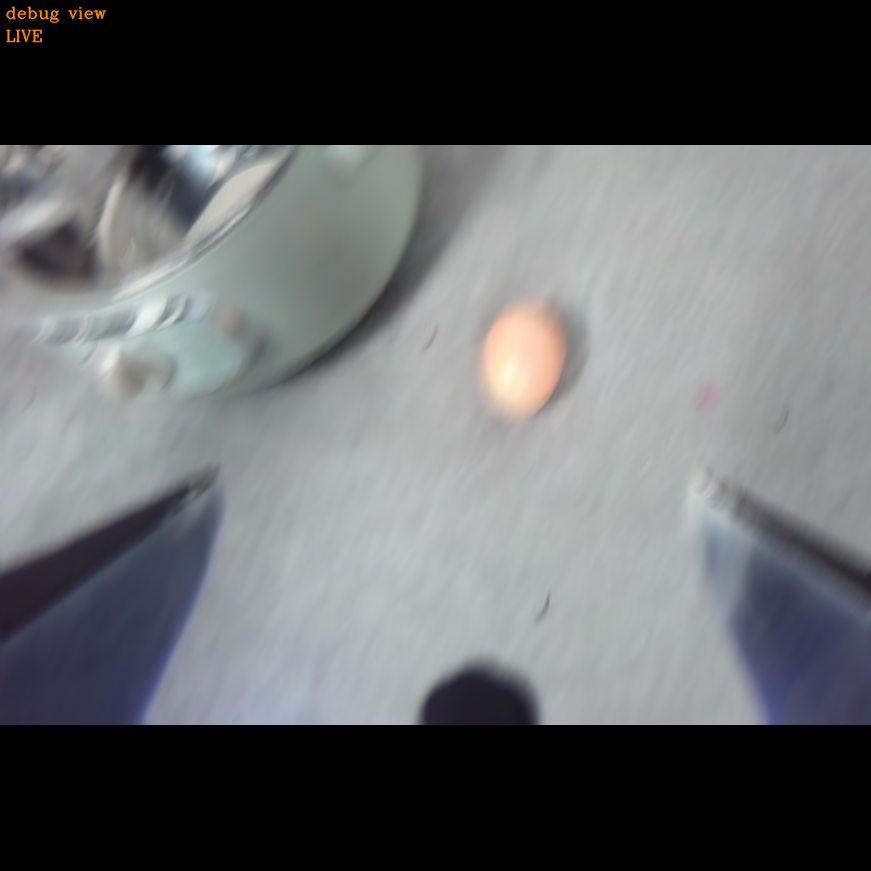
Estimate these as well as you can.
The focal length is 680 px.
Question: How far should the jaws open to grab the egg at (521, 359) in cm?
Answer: 4.3 cm

